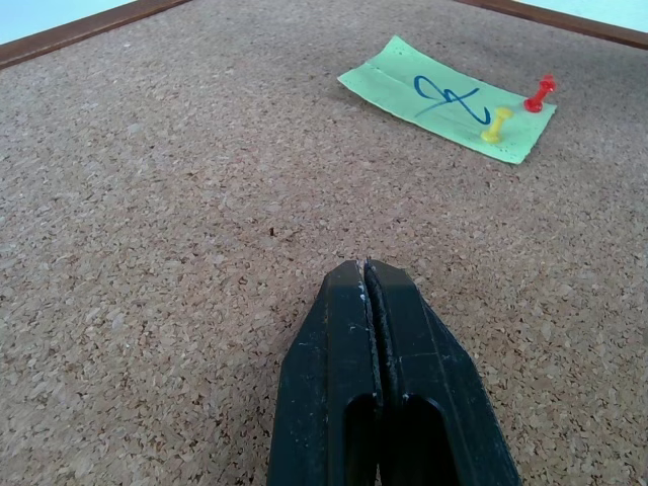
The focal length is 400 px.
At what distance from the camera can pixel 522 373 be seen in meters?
0.097

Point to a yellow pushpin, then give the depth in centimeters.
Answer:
(496, 124), 16.2 centimeters

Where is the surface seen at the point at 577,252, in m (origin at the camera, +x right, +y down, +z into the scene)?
(0.080, 0.003, 0.123)

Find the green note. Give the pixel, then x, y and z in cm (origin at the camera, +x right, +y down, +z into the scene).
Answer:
(446,96), at (5.5, -6.5, 17.5)

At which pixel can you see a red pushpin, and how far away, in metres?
[541, 93], 0.169 metres

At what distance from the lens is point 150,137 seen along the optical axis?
0.147 meters

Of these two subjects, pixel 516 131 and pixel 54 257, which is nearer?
pixel 54 257

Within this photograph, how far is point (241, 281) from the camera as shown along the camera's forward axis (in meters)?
0.109

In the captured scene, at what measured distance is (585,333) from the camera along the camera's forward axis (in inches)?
4.11

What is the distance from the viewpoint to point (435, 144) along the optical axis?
0.154m

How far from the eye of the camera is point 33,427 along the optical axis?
83mm

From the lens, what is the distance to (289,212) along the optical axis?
0.127 m

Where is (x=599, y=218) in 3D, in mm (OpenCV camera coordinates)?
(94, -9, 133)

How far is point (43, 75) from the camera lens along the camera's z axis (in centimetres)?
17.2

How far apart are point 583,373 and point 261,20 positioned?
0.720ft

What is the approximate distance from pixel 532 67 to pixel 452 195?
117 mm

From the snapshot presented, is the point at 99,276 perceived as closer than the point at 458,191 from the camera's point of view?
Yes

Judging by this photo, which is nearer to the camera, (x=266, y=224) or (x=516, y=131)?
(x=266, y=224)

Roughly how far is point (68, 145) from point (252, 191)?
7.1cm

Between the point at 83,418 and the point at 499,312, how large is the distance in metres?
0.104
